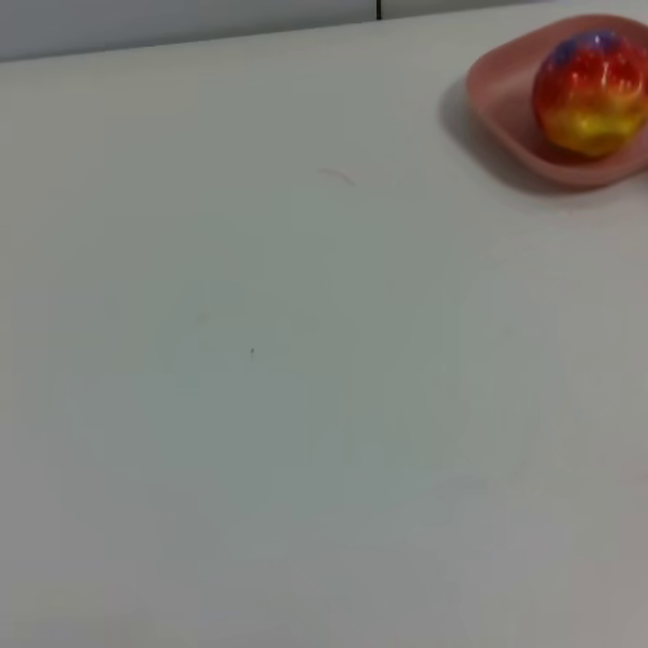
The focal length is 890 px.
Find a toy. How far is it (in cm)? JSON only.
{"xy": [594, 91], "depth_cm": 49.4}
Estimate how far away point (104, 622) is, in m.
0.373
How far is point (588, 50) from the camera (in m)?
0.497
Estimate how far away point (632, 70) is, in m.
0.495
